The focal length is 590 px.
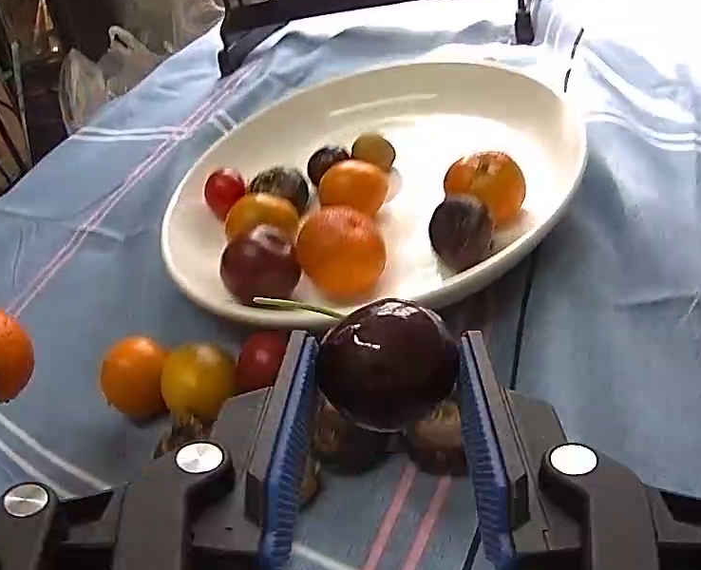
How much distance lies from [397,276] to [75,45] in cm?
162.9

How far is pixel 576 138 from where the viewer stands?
0.965ft

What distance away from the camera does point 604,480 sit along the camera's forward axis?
0.235 feet

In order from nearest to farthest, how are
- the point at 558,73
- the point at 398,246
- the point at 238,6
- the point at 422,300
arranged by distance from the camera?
the point at 422,300 → the point at 398,246 → the point at 558,73 → the point at 238,6

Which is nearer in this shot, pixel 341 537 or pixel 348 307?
pixel 341 537

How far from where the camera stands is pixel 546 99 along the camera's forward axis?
0.336 meters

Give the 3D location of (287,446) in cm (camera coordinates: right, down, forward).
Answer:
(-1.0, 2.5, 8.8)

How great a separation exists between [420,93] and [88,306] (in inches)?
10.97

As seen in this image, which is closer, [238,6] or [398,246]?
[398,246]

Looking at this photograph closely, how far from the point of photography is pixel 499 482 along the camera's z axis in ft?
0.252

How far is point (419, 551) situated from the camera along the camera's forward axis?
195 millimetres

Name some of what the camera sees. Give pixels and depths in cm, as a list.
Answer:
- dark plum [388, 363]: 12.1 cm

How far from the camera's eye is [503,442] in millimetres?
84

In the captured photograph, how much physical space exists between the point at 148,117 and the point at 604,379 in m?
0.526

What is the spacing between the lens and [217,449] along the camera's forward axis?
82 mm

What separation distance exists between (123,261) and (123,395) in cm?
15.4

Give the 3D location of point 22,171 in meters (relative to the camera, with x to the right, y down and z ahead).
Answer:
(-1.369, -0.422, 2.122)

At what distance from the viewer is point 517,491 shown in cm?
7.4
